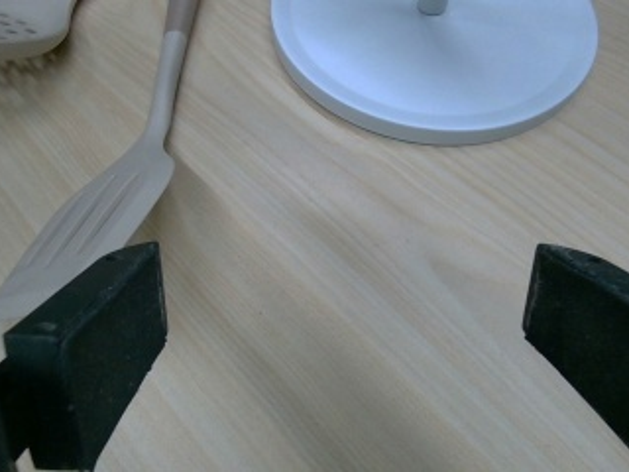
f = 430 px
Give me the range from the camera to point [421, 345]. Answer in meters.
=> 0.196 meters
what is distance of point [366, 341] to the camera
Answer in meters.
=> 0.196 meters
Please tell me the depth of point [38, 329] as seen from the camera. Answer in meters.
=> 0.062 meters
